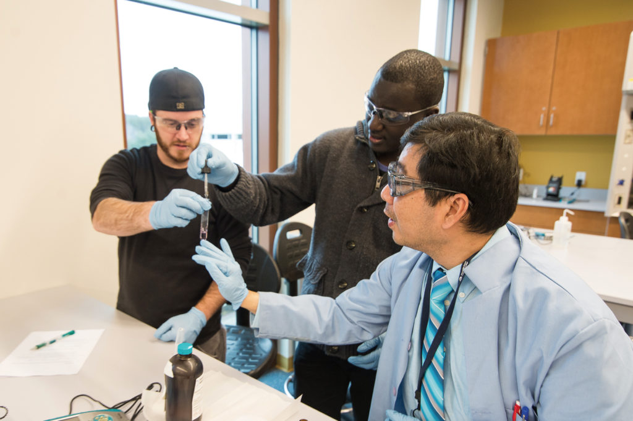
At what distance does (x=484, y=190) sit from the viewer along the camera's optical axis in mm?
899

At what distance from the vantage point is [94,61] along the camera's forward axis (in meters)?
1.66

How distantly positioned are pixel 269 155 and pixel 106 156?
100 cm

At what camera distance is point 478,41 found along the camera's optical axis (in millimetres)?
4488

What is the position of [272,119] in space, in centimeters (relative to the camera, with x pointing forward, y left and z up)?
(247, 28, 59)

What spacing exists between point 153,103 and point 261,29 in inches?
47.1

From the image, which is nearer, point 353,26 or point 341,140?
point 341,140

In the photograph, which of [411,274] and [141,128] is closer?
[411,274]

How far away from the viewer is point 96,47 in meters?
1.65

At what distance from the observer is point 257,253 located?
2.07m

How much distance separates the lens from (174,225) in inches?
51.0

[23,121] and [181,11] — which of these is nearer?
[23,121]

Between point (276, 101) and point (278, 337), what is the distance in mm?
1707

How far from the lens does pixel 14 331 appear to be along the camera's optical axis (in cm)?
130

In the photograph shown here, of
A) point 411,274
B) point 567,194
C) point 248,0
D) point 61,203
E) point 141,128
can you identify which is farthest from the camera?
point 567,194

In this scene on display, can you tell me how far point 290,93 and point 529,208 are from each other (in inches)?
131

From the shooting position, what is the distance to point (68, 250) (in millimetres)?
1714

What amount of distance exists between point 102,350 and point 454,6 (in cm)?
478

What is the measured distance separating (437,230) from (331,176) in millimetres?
586

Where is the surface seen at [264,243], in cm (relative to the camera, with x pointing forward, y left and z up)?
(268, 36, -23)

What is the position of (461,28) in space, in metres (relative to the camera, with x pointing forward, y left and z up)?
(4.36, -1.65, 2.07)

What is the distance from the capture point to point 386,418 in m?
1.04

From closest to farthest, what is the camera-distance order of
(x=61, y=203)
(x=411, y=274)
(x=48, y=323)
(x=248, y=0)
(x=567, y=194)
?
1. (x=411, y=274)
2. (x=48, y=323)
3. (x=61, y=203)
4. (x=248, y=0)
5. (x=567, y=194)
